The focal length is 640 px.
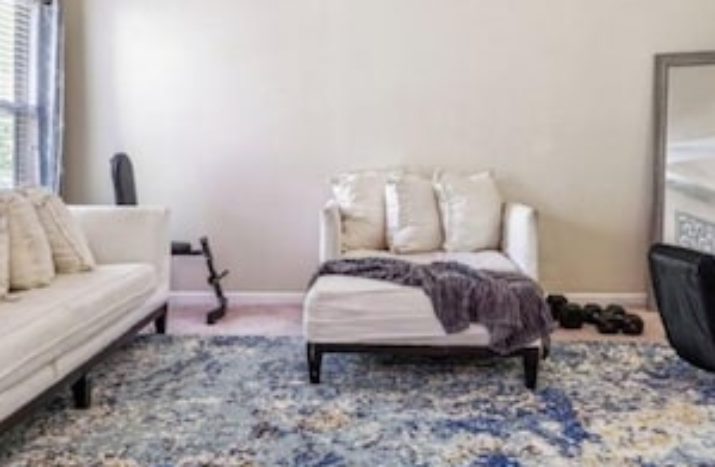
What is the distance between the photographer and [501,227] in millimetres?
4101

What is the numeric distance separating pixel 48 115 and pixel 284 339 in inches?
87.8

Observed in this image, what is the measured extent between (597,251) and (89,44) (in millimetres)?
3936

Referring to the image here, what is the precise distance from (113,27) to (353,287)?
287cm

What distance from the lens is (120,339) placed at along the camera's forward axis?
3286mm

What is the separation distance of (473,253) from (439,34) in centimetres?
161

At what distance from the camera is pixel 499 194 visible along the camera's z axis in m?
4.32

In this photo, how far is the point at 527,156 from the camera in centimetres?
444

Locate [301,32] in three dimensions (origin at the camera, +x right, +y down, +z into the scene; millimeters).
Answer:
(-393, -1457, 4434)

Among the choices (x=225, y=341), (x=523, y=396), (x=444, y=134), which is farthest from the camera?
(x=444, y=134)

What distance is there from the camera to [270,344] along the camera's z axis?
3733 mm

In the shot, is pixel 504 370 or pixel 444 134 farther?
pixel 444 134

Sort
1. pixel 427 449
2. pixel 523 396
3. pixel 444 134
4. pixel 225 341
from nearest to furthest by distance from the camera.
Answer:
pixel 427 449, pixel 523 396, pixel 225 341, pixel 444 134

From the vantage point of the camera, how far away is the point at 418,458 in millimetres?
2366

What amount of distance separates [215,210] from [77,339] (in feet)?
6.45

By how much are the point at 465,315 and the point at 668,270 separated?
0.92 meters

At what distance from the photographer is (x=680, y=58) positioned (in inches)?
162

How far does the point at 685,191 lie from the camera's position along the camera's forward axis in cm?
419

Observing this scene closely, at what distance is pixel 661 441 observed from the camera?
245 centimetres

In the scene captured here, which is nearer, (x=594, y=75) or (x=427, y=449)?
(x=427, y=449)

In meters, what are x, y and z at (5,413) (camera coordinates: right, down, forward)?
(-1.17, 0.58, 2.30)

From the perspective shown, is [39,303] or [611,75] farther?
[611,75]

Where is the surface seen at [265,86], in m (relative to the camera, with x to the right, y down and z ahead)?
(-0.65, -1.07, 4.50)
